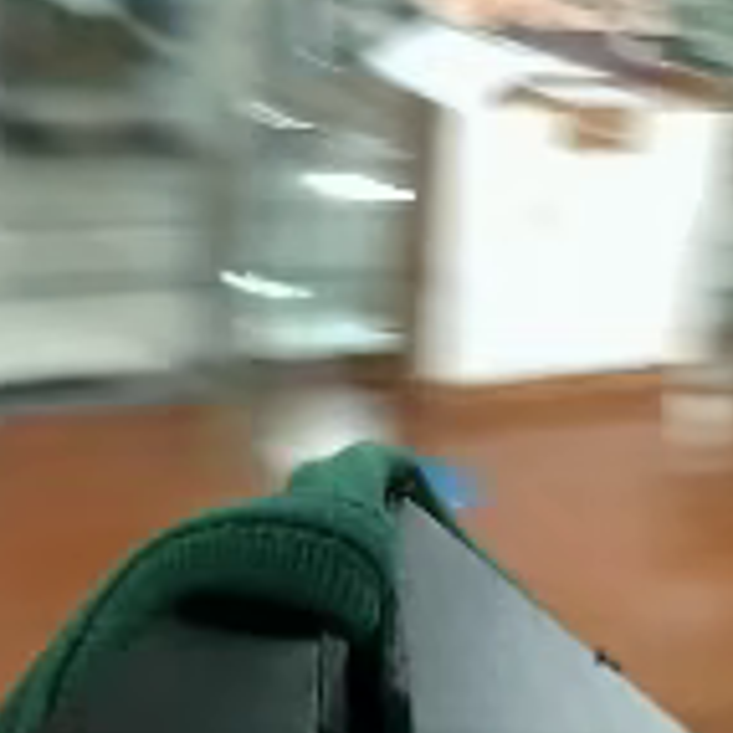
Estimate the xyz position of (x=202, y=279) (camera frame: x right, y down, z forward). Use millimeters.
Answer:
(-355, -189, 2670)

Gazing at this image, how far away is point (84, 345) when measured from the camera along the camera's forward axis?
8.712 ft

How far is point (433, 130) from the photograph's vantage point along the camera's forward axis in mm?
2546

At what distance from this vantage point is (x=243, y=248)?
266.2 centimetres

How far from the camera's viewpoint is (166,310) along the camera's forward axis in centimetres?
268.1

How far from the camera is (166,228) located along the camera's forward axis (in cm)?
261.2

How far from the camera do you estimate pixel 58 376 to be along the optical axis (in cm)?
264.9

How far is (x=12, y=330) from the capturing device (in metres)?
2.597

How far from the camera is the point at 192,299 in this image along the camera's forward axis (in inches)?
105.33

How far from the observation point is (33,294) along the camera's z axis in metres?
2.590
